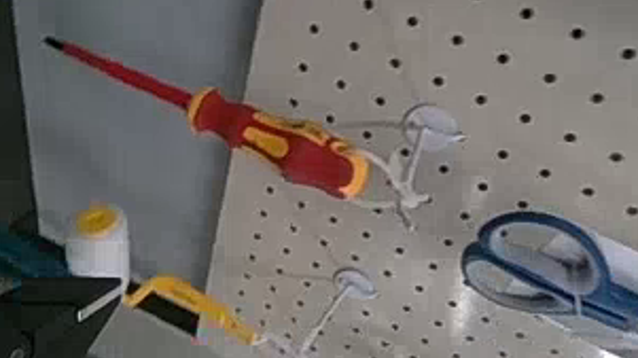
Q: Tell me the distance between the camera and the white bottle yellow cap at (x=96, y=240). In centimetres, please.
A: approx. 31.8cm
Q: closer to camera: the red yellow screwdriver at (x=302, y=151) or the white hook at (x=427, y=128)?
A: the red yellow screwdriver
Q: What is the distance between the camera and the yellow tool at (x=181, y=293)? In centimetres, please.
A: approx. 34.6cm
